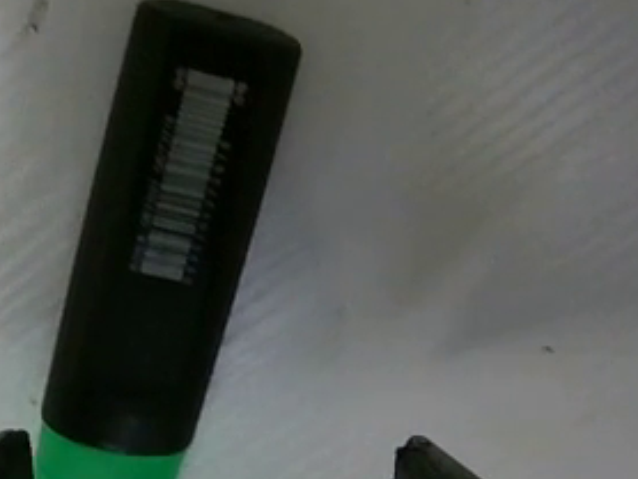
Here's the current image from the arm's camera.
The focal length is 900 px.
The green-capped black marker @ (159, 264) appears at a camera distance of 14 centimetres.
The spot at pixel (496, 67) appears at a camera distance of 14 centimetres.
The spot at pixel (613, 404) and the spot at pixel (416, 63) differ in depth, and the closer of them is the spot at pixel (416, 63).
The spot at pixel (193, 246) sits 14 centimetres from the camera.
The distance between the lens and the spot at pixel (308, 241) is 15 centimetres.
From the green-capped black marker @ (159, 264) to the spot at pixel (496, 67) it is 6 centimetres.
